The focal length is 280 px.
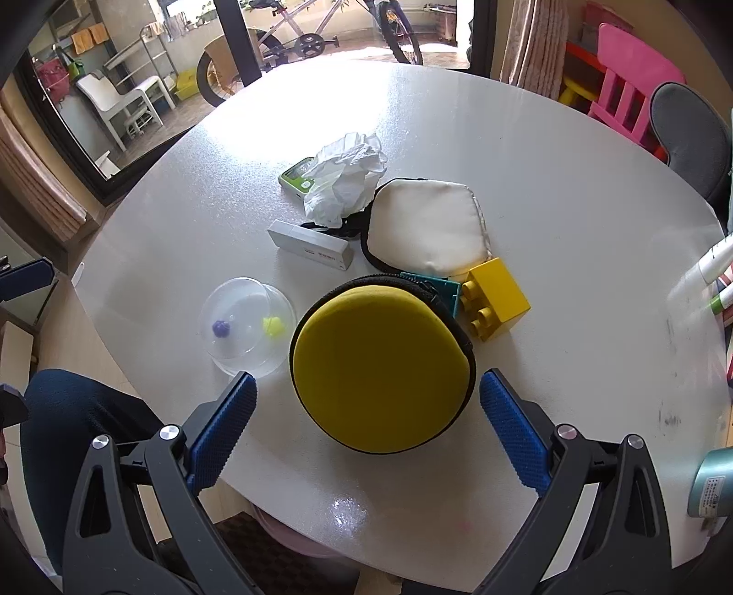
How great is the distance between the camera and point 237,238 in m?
0.20

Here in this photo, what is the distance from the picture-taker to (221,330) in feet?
0.52

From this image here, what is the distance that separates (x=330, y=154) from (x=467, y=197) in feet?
0.30

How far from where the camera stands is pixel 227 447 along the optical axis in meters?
0.08

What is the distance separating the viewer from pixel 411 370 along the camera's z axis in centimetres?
10.1

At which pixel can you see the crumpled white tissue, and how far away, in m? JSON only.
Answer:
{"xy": [345, 181], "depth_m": 0.152}

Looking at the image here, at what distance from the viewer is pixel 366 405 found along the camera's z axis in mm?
106

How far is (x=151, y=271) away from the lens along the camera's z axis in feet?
0.65

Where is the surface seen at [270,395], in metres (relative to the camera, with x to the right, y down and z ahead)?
(-0.054, 0.055, 0.145)

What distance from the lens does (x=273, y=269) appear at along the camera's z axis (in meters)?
0.18

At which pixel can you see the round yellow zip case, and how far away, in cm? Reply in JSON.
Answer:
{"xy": [380, 366], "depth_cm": 10.3}

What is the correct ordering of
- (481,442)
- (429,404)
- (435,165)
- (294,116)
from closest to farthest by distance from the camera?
1. (429,404)
2. (481,442)
3. (435,165)
4. (294,116)

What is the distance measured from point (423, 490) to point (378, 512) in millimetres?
26

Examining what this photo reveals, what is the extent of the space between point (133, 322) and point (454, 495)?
0.865 feet

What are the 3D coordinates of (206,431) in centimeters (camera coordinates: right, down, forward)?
(-4.9, 4.1, 6.9)

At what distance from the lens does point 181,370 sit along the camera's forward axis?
0.16 metres

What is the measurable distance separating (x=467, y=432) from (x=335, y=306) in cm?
9.3

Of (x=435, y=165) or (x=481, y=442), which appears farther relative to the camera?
(x=435, y=165)

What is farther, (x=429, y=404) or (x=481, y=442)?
(x=481, y=442)

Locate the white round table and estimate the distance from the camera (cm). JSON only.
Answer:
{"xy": [550, 183], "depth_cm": 19.3}
